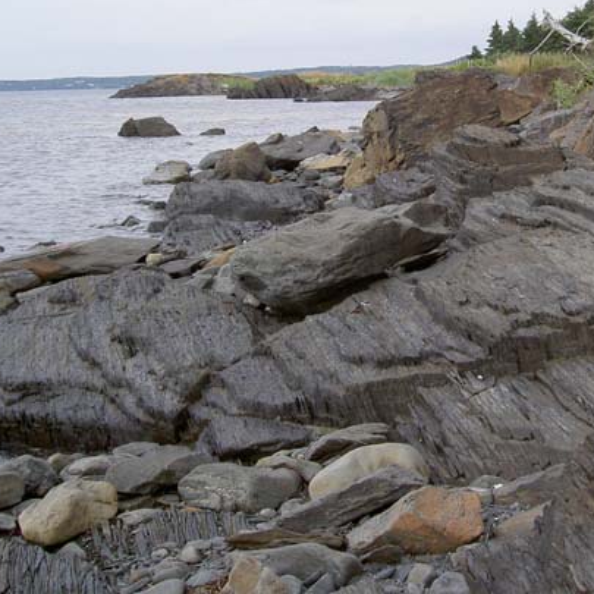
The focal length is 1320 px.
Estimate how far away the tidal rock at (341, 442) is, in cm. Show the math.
Edges: (302, 455), (389, 426)
Physical size ≈ 37.6 cm
Size in the image = √((389 - 302)² + (455 - 426)²) = 92 px
Depth = focal length · physical size / size in the image = 1320 · 37.6 / 92 = 539.5 cm
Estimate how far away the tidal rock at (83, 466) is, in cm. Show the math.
Edges: (60, 471), (110, 465)
Physical size ≈ 21.0 cm
Size in the image = √((110 - 60)² + (471 - 465)²) = 50 px
Depth = focal length · physical size / size in the image = 1320 · 21.0 / 50 = 554.4 cm
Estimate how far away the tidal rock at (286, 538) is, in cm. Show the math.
Edges: (226, 538), (344, 538)
Physical size ≈ 40.7 cm
Size in the image = 344 - 226 = 118 px
Depth = focal length · physical size / size in the image = 1320 · 40.7 / 118 = 455.3 cm
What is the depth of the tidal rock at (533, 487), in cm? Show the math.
Edges: (492, 498), (565, 473)
Physical size ≈ 27.9 cm
Size in the image = √((565 - 492)² + (498 - 473)²) = 77 px
Depth = focal length · physical size / size in the image = 1320 · 27.9 / 77 = 478.3 cm
